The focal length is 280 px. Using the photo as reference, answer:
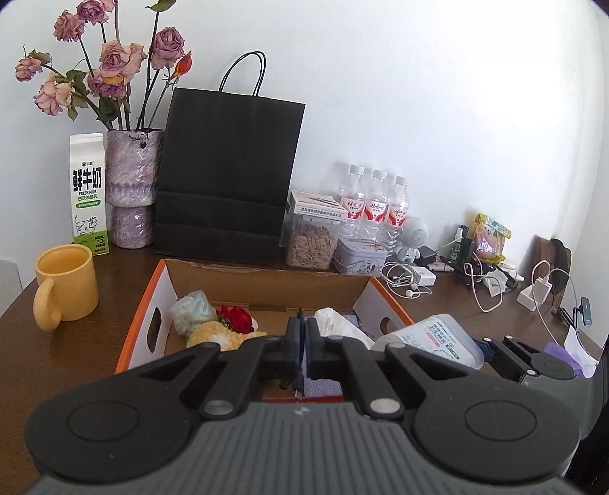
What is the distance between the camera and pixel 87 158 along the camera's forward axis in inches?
14.59

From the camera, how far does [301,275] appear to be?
0.422 metres

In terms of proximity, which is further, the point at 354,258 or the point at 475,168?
the point at 475,168

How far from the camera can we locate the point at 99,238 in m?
0.444

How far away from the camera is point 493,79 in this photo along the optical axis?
0.607 meters

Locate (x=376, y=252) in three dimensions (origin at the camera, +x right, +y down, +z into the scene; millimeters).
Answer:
(158, -5, 601)

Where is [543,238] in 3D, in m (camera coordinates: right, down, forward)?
(1.042, -0.069, 0.903)

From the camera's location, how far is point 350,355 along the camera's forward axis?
8.7 cm

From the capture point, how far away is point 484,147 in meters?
0.693

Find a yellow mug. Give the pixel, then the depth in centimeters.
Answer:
(65, 282), 26.4 centimeters

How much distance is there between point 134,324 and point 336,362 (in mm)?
228

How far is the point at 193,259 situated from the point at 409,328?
1.498 ft

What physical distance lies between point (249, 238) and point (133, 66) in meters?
0.386

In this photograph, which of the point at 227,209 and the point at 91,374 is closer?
the point at 91,374

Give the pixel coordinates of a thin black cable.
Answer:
(299, 381)

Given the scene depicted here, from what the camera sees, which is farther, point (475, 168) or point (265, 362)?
point (475, 168)

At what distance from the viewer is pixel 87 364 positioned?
241mm

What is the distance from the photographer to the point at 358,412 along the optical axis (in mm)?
57

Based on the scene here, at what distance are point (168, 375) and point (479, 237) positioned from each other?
921 millimetres

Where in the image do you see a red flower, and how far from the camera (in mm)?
[238,318], 315 mm

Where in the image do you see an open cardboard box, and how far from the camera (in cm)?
(168, 282), 36.2 cm

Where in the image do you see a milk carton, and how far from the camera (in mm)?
(88, 190), 395 mm

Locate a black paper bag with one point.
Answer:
(228, 183)
